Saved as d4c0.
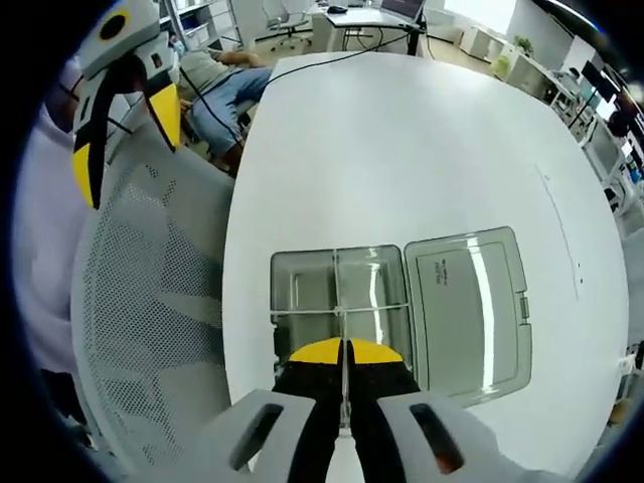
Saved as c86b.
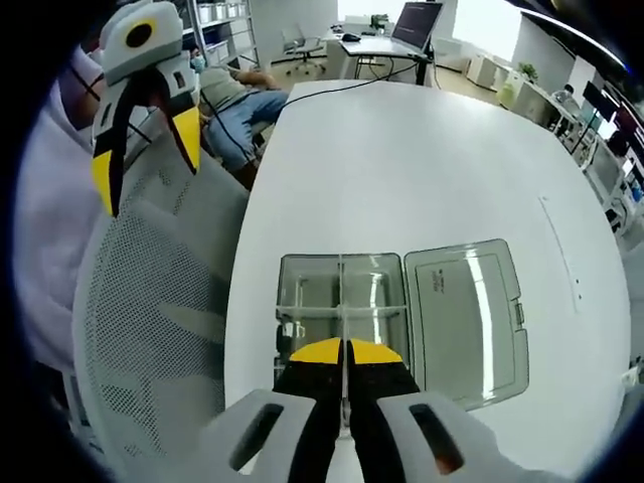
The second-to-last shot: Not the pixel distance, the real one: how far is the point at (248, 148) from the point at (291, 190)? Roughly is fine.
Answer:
0.13 metres.
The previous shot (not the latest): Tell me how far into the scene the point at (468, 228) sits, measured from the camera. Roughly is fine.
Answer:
0.24 metres.
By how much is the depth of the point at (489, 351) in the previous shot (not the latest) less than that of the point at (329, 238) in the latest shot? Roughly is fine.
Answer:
0.12 metres.
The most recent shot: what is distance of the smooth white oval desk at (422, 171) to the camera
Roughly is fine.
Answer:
0.32 metres.
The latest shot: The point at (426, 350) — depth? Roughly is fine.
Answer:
0.17 metres.
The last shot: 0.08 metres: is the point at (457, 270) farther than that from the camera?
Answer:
Yes.
